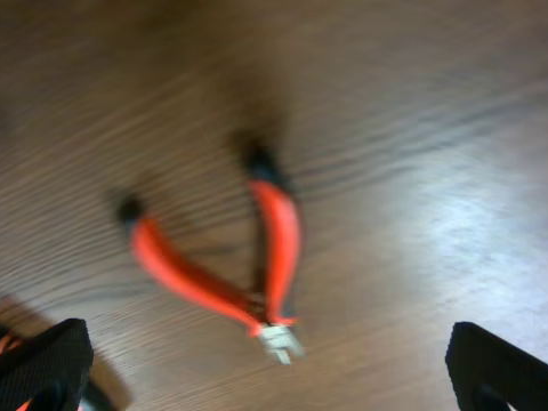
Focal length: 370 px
Input: How far from the camera would you say the spot at x=325, y=96 is? Tell me briefly.
Output: 13.2 cm.
Input: Estimate depth: the spot at x=96, y=201. Tell me briefly.
Output: It's roughly 14.8 cm from the lens.
Input: Distance, the spot at x=62, y=34 to the spot at x=445, y=26? Tell me briefly.
Output: Around 12.7 cm, point to point.
Input: What distance is the spot at x=346, y=228 from the camera at? Tell me briefly.
Output: 15.9 cm.
Input: The spot at x=62, y=34 closer than 26 cm to the lens?
Output: Yes
Input: Verify: the spot at x=445, y=26 has smaller depth from the camera than the spot at x=49, y=323.
Output: Yes
Input: How far away from the viewer does the spot at x=488, y=77 sit? Tell me briefly.
Output: It's about 13.1 cm away.
